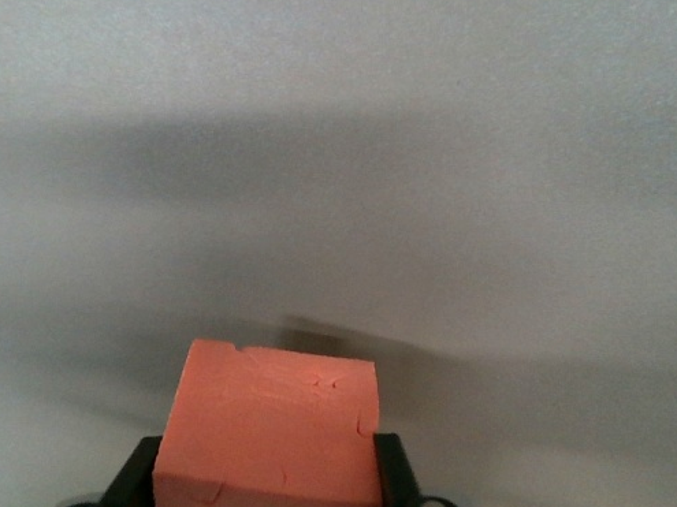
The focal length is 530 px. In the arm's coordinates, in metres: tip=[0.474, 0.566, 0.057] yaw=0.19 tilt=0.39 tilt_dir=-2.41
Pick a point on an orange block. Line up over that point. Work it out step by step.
Orange block: at (267, 489)
Where the gripper would land: (270, 458)
Offset right in the picture ≈ 0.009 m
Offset up in the picture ≈ 0.010 m (measured parallel to the ground, though from here the point appears below the landing spot)
Picture right, in the arm's axes = (cos(yaw), sin(yaw)) = (cos(0.19), sin(0.19)) = (0.982, 0.189)
Picture up, in the arm's axes = (-sin(yaw), cos(yaw)) = (-0.189, 0.982)
Move = offset right × picture right + offset up × picture up = 0.009 × (0.982, 0.189) + 0.010 × (-0.189, 0.982) = (0.007, 0.012) m
New position = tip + move = (0.474, 0.566) + (0.007, 0.012) = (0.481, 0.578) m
Length of the move = √(0.007² + 0.012²) = 0.014 m
Lined up already (within 0.02 m)? 0.014 < 0.02, so yes
